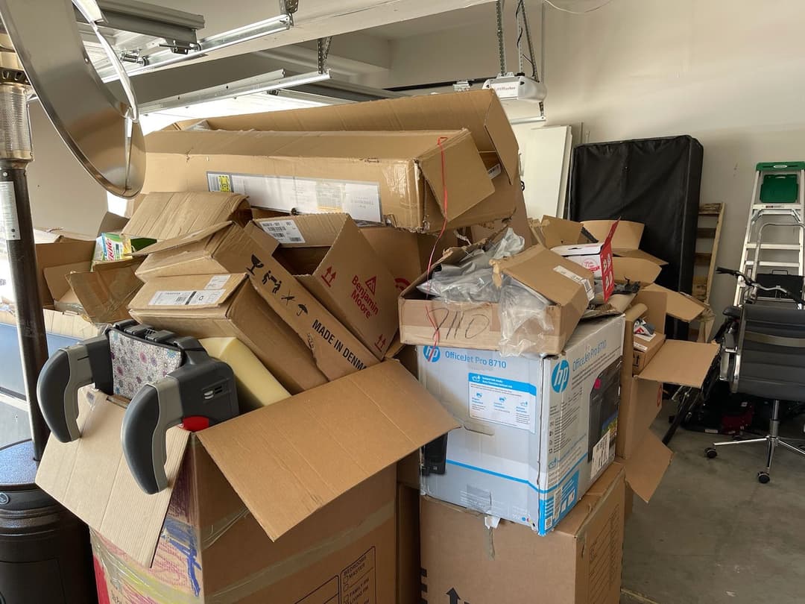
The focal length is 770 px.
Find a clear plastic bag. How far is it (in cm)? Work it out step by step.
Location: (472, 274)
Endpoints: (434, 296), (525, 241)
Span in the image = sqrt((525 - 434)^2 + (296 - 241)^2) = 106 px
True span ≈ 24.1 cm
Depth = focal length * true span / span in the image = 770 * 24.1 / 106 = 175.1 cm
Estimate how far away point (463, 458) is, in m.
1.807
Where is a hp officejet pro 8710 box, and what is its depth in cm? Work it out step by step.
Location: (527, 423)
Endpoints: (435, 497), (622, 348)
Span in the image = sqrt((622 - 435)^2 + (497 - 348)^2) = 239 px
True span ≈ 54.2 cm
Depth = focal length * true span / span in the image = 770 * 54.2 / 239 = 174.6 cm
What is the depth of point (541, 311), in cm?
160.8
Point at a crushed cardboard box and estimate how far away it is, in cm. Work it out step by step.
Location: (400, 119)
Endpoints: (152, 135), (516, 154)
Span in the image = sqrt((516 - 152)^2 + (154 - 135)^2) = 364 px
True span ≈ 97.2 cm
Depth = focal length * true span / span in the image = 770 * 97.2 / 364 = 205.6 cm
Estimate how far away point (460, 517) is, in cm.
186.8
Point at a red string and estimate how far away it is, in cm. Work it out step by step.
Location: (436, 244)
Endpoints: (430, 360), (444, 136)
Span in the image = sqrt((444 - 430)^2 + (360 - 136)^2) = 224 px
True span ≈ 52.3 cm
Depth = focal length * true span / span in the image = 770 * 52.3 / 224 = 179.8 cm
